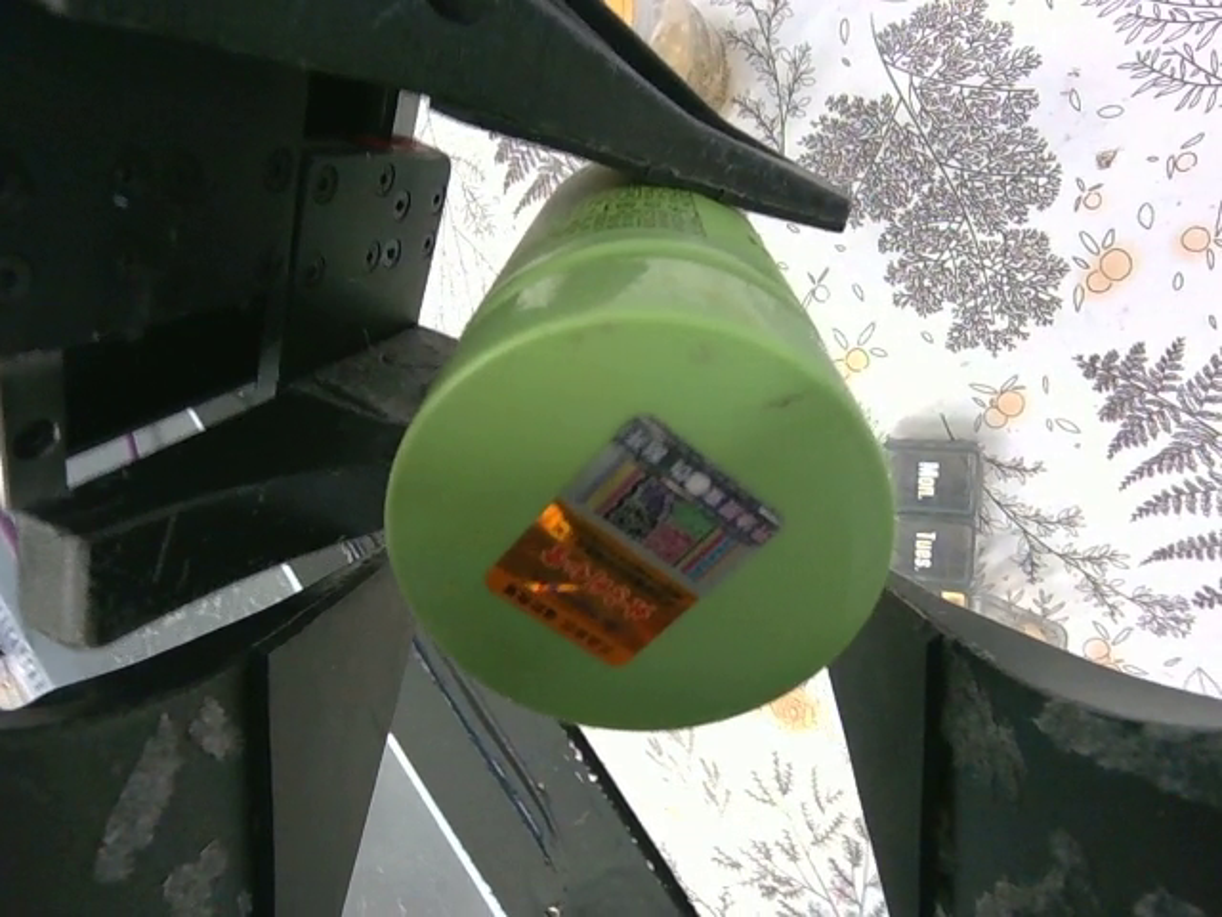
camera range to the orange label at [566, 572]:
7.4 centimetres
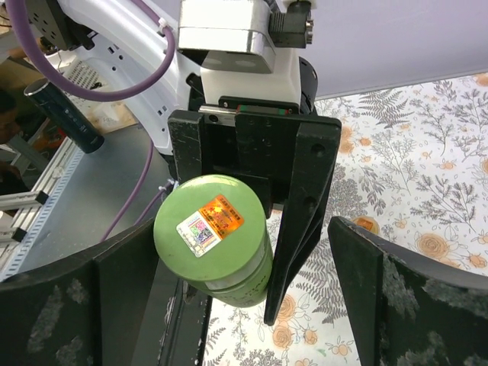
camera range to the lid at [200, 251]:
12.4 centimetres
